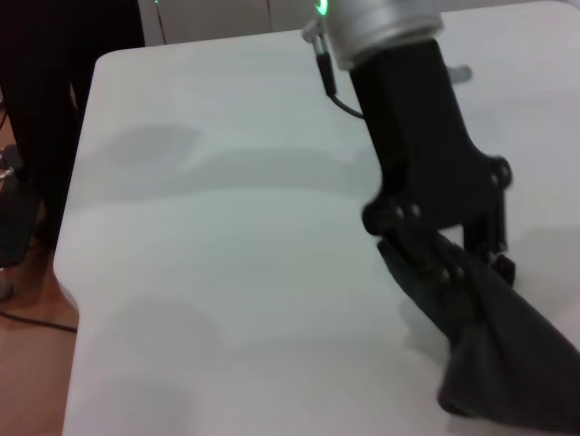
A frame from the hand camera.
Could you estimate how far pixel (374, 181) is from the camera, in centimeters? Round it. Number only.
50
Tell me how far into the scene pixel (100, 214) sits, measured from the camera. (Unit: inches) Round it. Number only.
19
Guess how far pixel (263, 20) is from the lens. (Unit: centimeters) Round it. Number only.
167
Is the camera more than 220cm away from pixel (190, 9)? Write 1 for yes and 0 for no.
0
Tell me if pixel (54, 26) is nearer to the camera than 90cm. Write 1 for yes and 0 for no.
0
